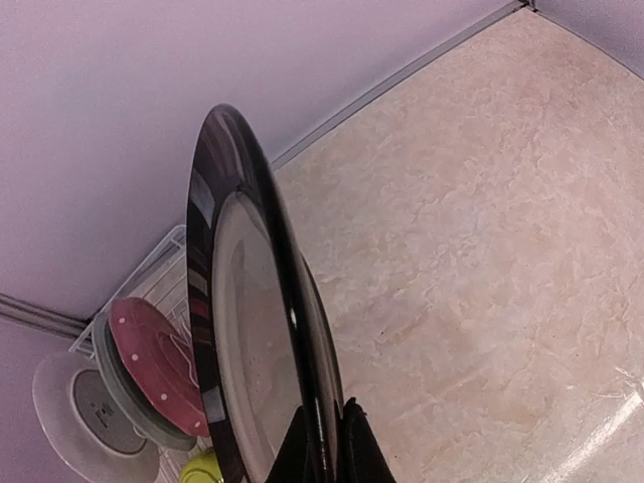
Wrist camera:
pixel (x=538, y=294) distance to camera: 36.3cm.
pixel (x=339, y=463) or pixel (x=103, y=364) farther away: Pixel (x=103, y=364).
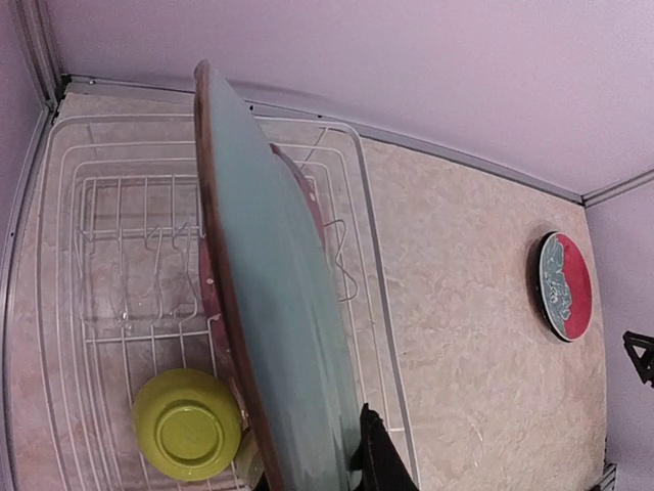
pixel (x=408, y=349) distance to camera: 45.6cm.
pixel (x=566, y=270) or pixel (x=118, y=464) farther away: Pixel (x=566, y=270).
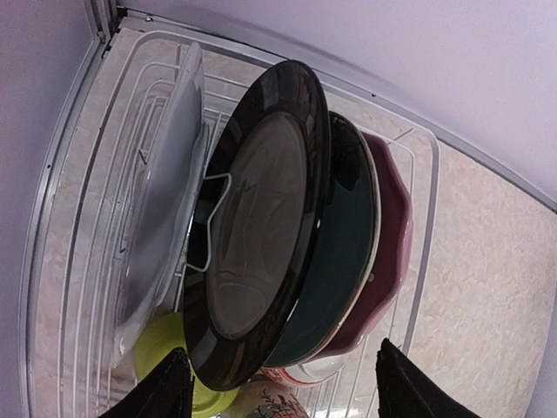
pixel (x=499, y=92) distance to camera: 33.1cm.
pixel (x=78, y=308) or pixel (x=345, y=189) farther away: Pixel (x=78, y=308).
